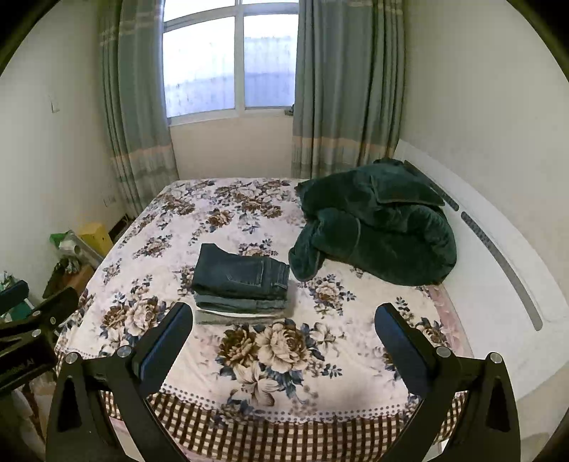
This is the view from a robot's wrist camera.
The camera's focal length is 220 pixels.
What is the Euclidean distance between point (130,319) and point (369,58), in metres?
Best guess: 2.026 m.

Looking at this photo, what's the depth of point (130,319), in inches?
The camera is 28.6 in from point (130,319).

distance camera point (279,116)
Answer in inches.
Looks like 66.6 in.

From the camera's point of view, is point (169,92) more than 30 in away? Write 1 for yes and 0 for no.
1

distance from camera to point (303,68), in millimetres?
It's about 1283 mm away.

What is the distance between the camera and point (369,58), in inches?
Close to 41.2 in.

